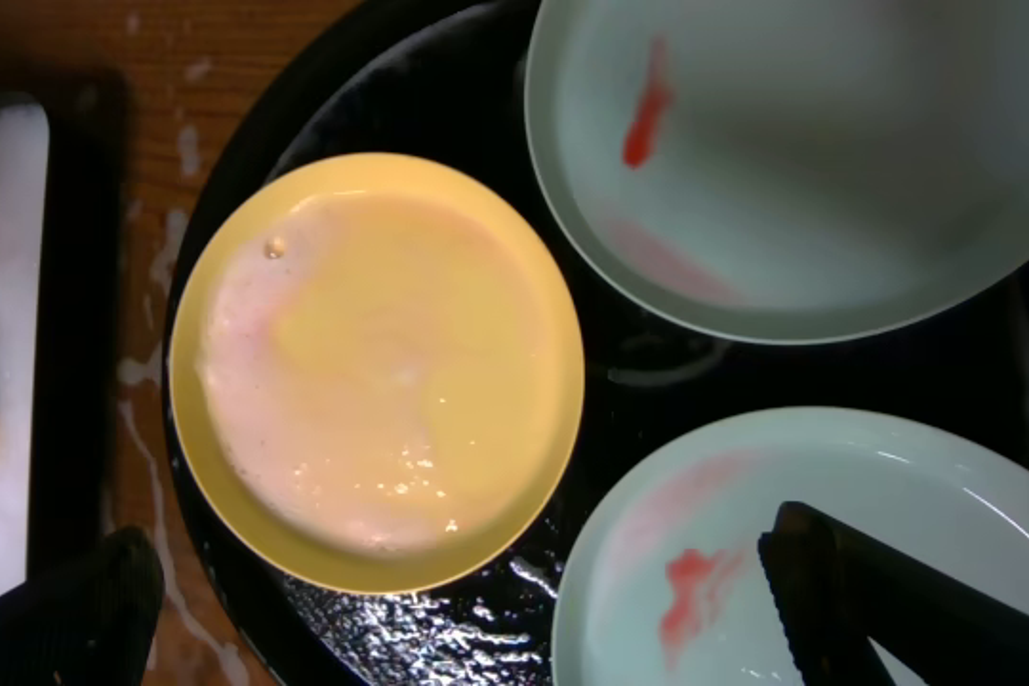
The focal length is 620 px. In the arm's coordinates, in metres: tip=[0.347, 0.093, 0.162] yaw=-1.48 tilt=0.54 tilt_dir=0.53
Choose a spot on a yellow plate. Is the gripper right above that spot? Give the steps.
Yellow plate: pixel (385, 372)
Going straight down, the gripper lands at: (545, 450)
Gap right in the picture ≈ -0.071 m
Gap up in the picture ≈ 0.031 m
Picture right, in the arm's axes = (cos(yaw), sin(yaw)) = (cos(-1.48), sin(-1.48)) = (0.091, -0.996)
Picture up, in the arm's axes = (-sin(yaw), cos(yaw)) = (0.996, 0.091)
Move = gap right × picture right + gap up × picture up = -0.071 × (0.091, -0.996) + 0.031 × (0.996, 0.091) = (0.024, 0.074) m
New position = tip + move = (0.347, 0.093) + (0.024, 0.074) = (0.371, 0.167) m
Length of the move = √(0.024² + 0.074²) = 0.078 m
Lined up (within 0.02 m)? 0.078 ≥ 0.02, so no
